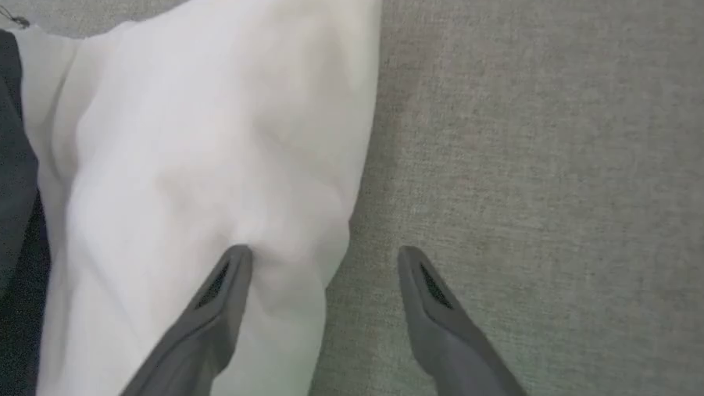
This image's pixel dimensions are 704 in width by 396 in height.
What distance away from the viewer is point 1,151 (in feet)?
0.441

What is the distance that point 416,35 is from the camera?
0.536 ft

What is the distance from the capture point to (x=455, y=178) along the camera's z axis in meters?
0.144

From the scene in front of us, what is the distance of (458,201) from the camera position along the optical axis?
0.142 metres

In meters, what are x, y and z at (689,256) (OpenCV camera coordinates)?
(0.107, 0.019, 0.127)

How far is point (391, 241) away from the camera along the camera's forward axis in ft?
0.467

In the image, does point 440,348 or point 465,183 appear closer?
point 440,348

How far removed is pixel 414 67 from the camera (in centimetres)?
15.9

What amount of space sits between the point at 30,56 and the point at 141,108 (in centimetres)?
5.8

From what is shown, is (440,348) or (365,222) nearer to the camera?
(440,348)

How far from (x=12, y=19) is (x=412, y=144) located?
244 mm

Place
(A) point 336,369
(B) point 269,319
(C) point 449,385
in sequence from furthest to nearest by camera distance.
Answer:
(A) point 336,369 > (B) point 269,319 > (C) point 449,385

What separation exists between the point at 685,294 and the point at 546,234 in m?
0.044

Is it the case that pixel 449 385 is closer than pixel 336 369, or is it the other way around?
pixel 449 385

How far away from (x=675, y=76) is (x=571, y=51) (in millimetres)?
35

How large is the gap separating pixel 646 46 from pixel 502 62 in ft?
0.167

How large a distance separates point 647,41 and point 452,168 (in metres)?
0.086

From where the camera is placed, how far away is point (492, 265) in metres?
0.135

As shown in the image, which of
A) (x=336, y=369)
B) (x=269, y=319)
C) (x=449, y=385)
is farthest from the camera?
(x=336, y=369)

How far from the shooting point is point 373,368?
0.135 m

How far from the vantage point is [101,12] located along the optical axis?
19.8cm

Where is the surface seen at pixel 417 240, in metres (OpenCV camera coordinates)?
(0.023, 0.016, 0.141)

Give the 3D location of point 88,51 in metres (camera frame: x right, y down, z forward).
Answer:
(-0.106, -0.059, 0.148)
